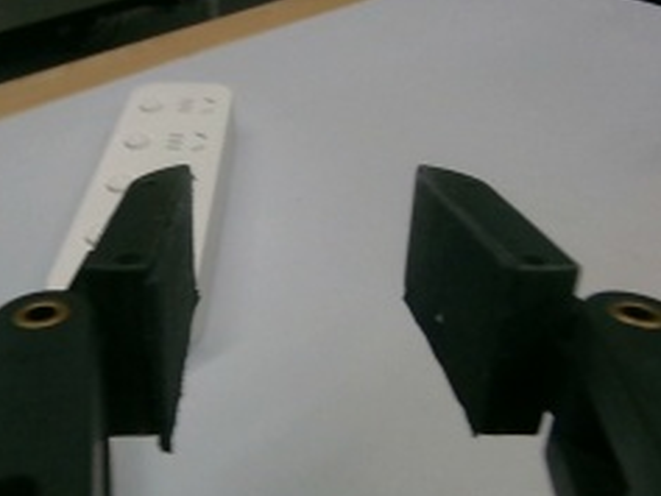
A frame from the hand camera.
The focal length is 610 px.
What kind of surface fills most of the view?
A plain, light grey tabletop.
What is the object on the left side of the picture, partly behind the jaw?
It is a long white object with rounded corners and a row of round buttons, like a remote control.
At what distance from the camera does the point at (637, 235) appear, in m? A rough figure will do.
0.34 metres
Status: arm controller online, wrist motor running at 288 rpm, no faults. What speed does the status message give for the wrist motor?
288 rpm
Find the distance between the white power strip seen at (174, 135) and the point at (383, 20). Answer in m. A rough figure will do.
0.30 metres
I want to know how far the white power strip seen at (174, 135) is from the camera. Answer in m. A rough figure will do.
0.35 metres
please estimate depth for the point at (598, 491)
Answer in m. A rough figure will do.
0.08 metres
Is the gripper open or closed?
The gripper is open, with a wide gap between its jaws.
